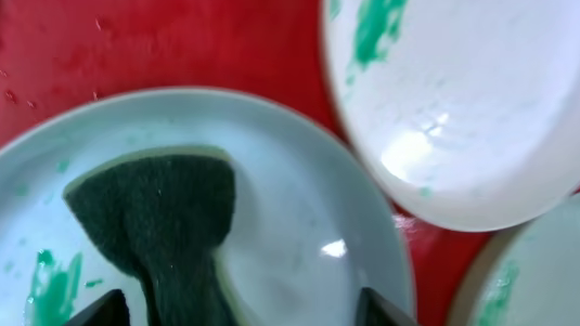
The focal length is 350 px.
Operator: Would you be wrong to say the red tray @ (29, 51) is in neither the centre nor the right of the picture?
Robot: no
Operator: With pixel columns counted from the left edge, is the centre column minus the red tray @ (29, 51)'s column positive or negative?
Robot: positive
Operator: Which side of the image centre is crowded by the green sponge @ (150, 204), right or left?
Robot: left
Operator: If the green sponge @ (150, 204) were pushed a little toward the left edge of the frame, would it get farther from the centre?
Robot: yes
